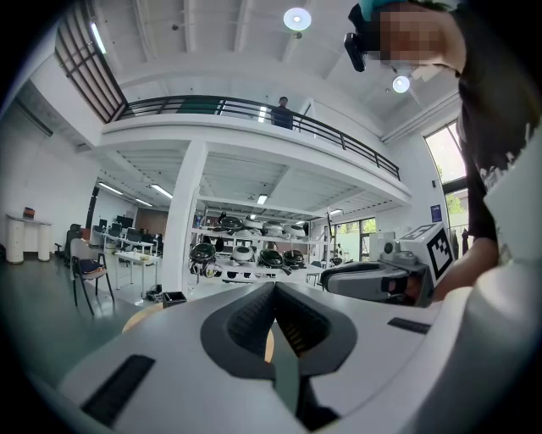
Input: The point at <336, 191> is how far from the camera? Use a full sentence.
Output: The camera sees the point at <336, 191> at a depth of 3.32m.
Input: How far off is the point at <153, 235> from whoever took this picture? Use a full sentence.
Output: The range from the camera to the point at <153, 235> is 5.11m.
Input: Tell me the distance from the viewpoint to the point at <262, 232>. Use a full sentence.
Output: The scene depth at the point at <262, 232> is 1.85m.
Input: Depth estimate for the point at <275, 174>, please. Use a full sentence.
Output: Looking through the camera, the point at <275, 174> is about 2.79m away.
